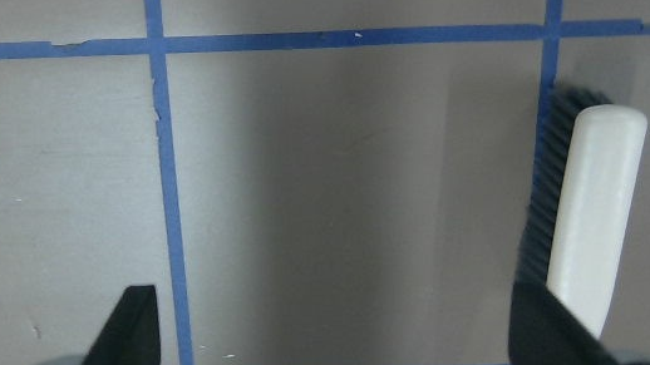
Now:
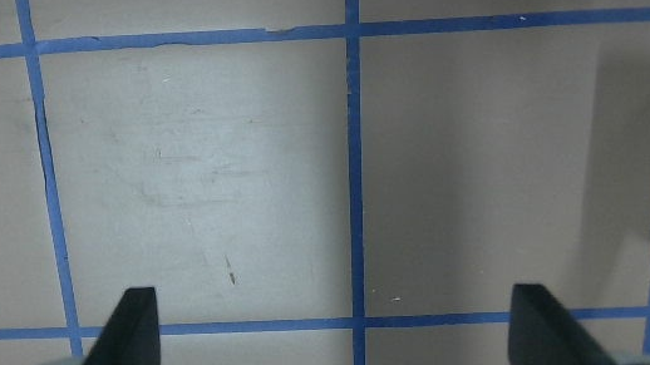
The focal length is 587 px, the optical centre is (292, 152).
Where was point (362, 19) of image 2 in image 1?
[166, 33]
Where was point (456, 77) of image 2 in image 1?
[283, 102]
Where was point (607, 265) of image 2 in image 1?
[469, 318]
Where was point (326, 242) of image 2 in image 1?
hidden
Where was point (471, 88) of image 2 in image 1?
[301, 116]
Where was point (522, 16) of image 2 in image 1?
[357, 33]
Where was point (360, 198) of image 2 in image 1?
[179, 242]
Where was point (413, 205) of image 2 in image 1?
[241, 249]
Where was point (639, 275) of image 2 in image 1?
[505, 329]
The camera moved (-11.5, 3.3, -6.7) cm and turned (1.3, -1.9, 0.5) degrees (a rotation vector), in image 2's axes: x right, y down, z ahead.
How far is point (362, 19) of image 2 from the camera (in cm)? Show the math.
Match in image 1: (166, 33)
Lens distortion: small
Corrected for the turn = (166, 33) rotated by (-1.3, 1.9, -0.5) degrees = (186, 49)
Disparity in x = 186 − 362 = -176 px
Pixels from centre = 186 − 292 = -106 px
Depth = (focal length × move right − pixels from centre × move ahead) / disparity = (587 × (-11.5) − (-106) × (-6.7)) / (-176) = (-6750.5 − 710.2) / (-176) = -7460.7 / (-176) = 42.4 cm
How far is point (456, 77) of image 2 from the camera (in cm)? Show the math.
Match in image 1: (283, 102)
Lens distortion: small
Corrected for the turn = (283, 102) rotated by (-1.3, 1.9, -0.5) degrees = (302, 115)
Disparity in x = 302 − 456 = -154 px
Pixels from centre = 302 − 292 = 10 px
Depth = (focal length × move right − pixels from centre × move ahead) / disparity = (587 × (-11.5) − 10 × (-6.7)) / (-154) = (-6750.5 − (-67)) / (-154) = -6683.5 / (-154) = 43.4 cm
